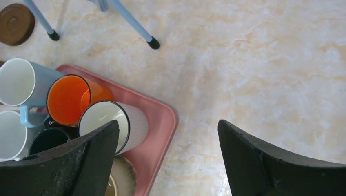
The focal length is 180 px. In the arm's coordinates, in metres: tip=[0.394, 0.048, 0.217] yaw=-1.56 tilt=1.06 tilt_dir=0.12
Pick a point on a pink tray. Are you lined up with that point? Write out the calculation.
Pink tray: at (161, 123)
Spot straight below the gripper: (188, 127)
Error right in the image ≈ -0.053 m
Error up in the image ≈ 0.010 m
Image right, in the arm's axes = (cos(yaw), sin(yaw)) = (cos(-1.56), sin(-1.56)) = (0.011, -1.000)
Image up, in the arm's axes = (-sin(yaw), cos(yaw)) = (1.000, 0.011)
Move = error right × image right + error up × image up = -0.053 × (0.011, -1.000) + 0.010 × (1.000, 0.011) = (0.009, 0.053) m
New position = tip + move = (0.394, 0.048) + (0.009, 0.053) = (0.403, 0.101) m
Length of the move = √(0.009² + 0.053²) = 0.054 m
Lined up (within 0.02 m)? 0.054 ≥ 0.02, so no
